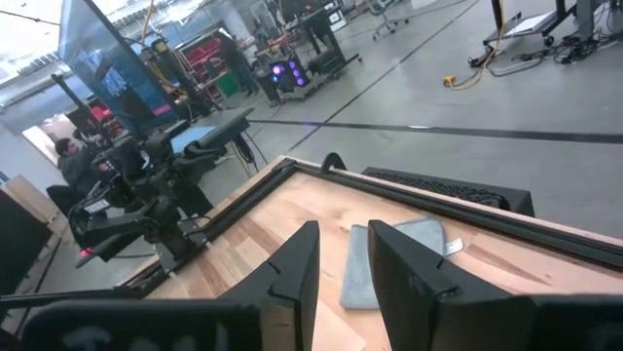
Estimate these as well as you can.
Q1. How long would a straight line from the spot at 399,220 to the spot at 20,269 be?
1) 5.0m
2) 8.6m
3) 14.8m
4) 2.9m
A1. 1

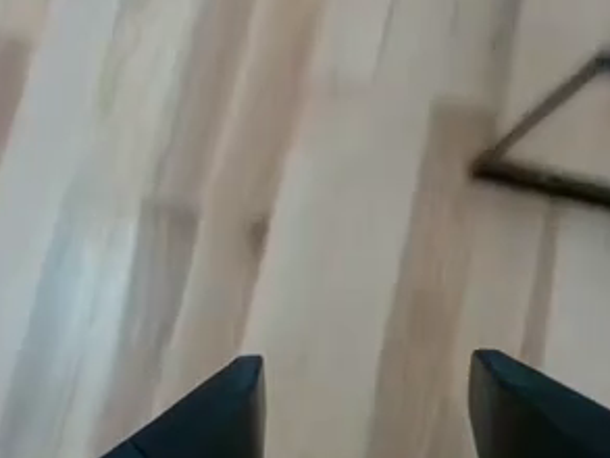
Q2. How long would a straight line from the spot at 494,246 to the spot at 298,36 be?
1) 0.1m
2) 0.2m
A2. 2

